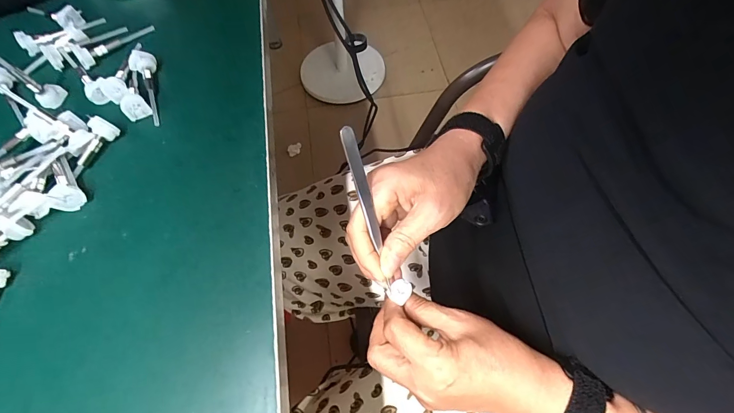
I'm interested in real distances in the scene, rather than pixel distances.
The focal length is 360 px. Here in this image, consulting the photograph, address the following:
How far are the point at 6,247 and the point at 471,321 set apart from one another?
12.19 inches

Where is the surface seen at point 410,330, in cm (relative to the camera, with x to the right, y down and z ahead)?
(3.0, 8.7, 25.4)

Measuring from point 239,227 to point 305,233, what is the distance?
26.6cm

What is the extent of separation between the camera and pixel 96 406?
18.3cm

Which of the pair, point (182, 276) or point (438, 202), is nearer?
point (182, 276)

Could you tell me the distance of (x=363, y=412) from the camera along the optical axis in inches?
15.49

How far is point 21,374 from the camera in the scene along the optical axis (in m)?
0.193

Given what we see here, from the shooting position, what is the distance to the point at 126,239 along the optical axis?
22.9cm

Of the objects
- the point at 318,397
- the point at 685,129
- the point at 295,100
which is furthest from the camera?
the point at 295,100

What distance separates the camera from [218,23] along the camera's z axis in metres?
0.327

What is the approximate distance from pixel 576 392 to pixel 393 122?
1.046 m

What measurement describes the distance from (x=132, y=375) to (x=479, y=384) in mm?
205

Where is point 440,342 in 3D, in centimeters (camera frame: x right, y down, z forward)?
(5.0, 9.3, 24.7)

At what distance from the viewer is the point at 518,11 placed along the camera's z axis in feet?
4.779

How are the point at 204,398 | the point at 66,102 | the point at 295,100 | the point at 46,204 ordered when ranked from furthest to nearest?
the point at 295,100
the point at 66,102
the point at 46,204
the point at 204,398

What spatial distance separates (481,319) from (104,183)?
0.284 m

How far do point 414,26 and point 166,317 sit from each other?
1.311 m

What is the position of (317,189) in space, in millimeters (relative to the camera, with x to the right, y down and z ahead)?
(-71, -24, 521)

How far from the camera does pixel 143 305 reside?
20.7cm

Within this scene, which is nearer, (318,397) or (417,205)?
(417,205)

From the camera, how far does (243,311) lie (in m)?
0.204

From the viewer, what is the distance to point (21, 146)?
0.836 feet

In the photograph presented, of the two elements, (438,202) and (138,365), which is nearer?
(138,365)
